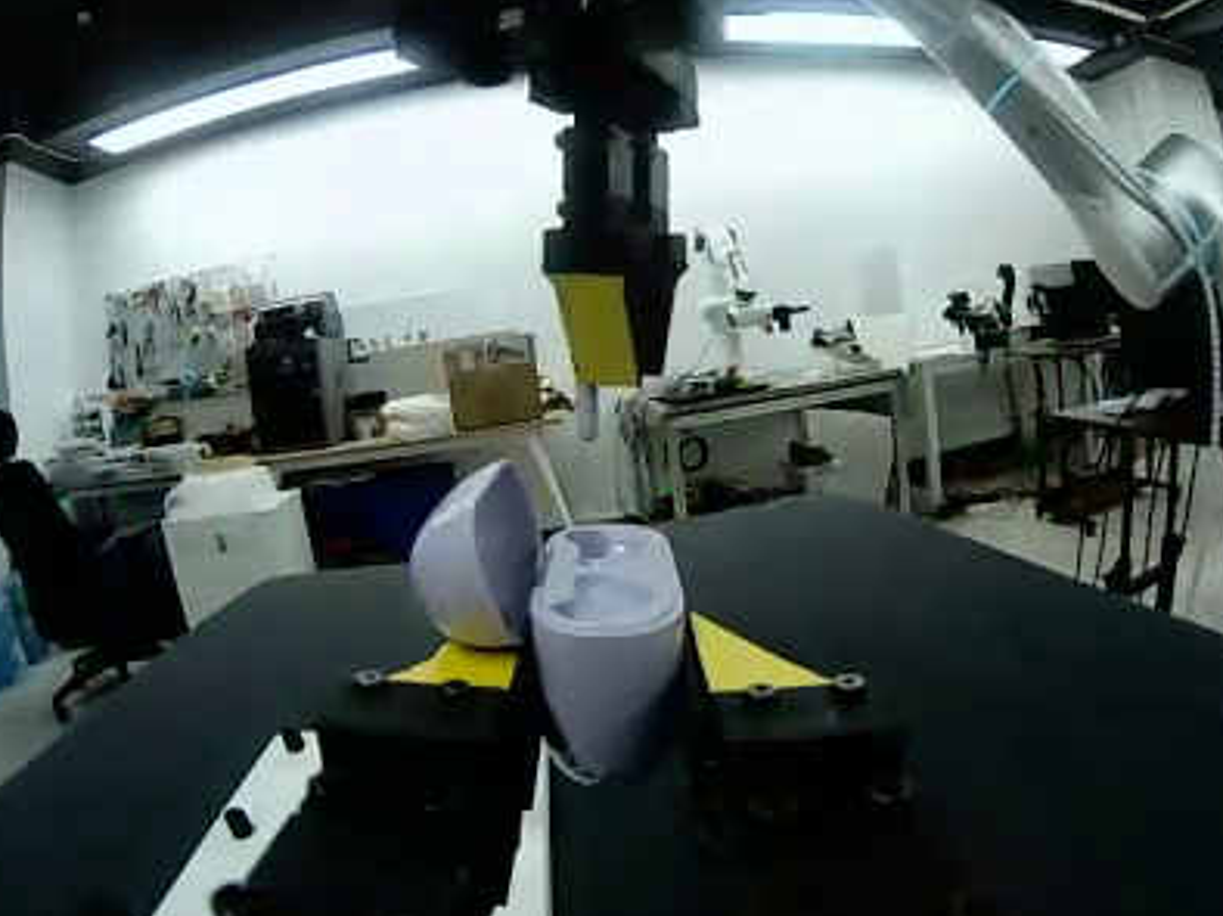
the box at 495,377 z distance from camera (m) = 2.48
the box at 495,377 - width (m) = 0.35
